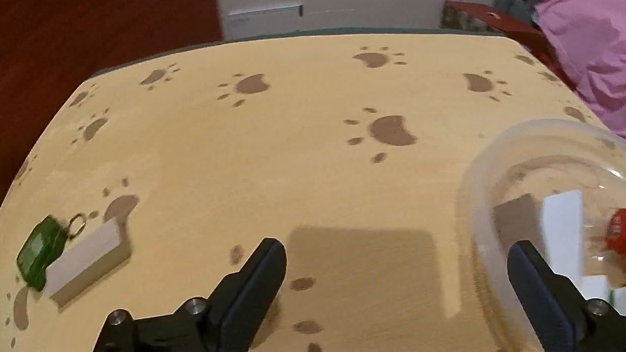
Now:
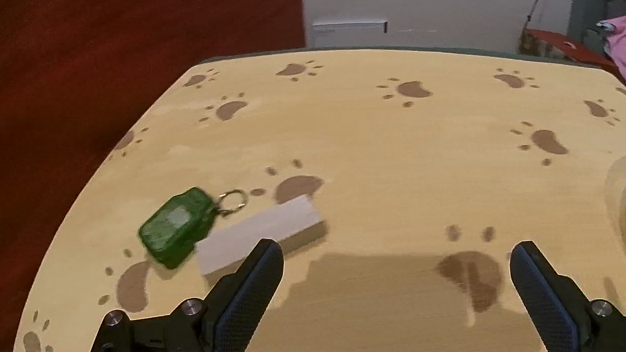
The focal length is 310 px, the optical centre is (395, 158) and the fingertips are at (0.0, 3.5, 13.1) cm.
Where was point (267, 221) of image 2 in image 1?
[89, 244]
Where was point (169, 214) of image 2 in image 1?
[33, 242]
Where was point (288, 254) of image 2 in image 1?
[104, 275]
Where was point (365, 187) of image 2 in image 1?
[169, 203]
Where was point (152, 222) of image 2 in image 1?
[23, 251]
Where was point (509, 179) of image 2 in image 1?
[319, 185]
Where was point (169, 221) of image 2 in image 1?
[32, 249]
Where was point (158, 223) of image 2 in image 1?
[26, 251]
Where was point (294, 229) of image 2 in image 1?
[102, 253]
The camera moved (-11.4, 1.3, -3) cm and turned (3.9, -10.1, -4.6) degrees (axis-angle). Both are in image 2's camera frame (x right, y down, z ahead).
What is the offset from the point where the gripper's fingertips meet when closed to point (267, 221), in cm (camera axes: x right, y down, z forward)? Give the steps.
In image 1: (89, 244)
Lens distortion: too large to triangulate
Depth by eye ≈ 19.2 cm
Right of the camera ≈ -8.5 cm
Down from the camera ≈ 4.2 cm
From the fingertips = (right, down, depth) - fingertips = (-8.5, 4.2, 19.2) - (0.0, 3.5, 13.1) = (-8.5, 0.7, 6.1) cm
Between the fingers? no
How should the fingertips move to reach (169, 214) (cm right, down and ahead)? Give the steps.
In image 1: (33, 242)
Lens distortion: too large to triangulate
Depth by eye ≈ 18.3 cm
Right of the camera ≈ -16.8 cm
Down from the camera ≈ 4.1 cm
From the fingertips = (right, down, depth) - fingertips = (-16.8, 4.1, 18.3) - (0.0, 3.5, 13.1) = (-16.8, 0.6, 5.2) cm
Between the fingers? no
